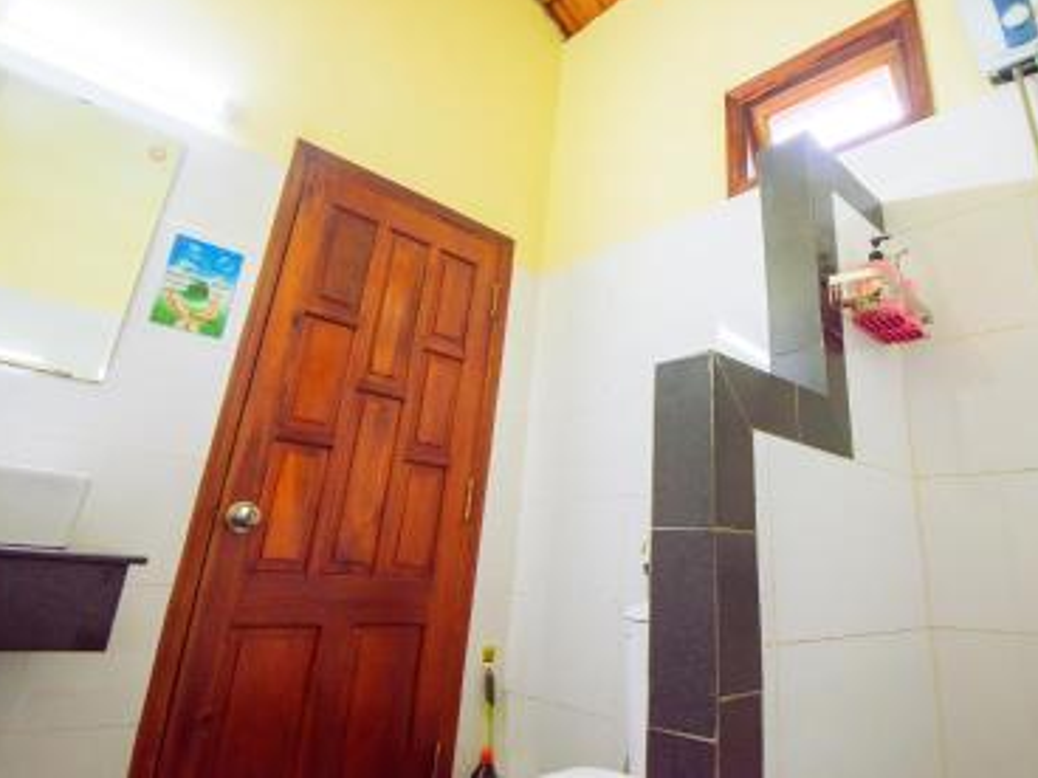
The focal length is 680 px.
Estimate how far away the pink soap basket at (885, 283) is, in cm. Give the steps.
Edge pixels: (860, 265), (923, 339)
Actual span: about 21.0 cm
Span in pixels = sqrt((923 - 860)^2 + (339 - 265)^2) = 97 px
Depth = focal length * actual span / span in pixels = 680 * 21.0 / 97 = 147.2 cm
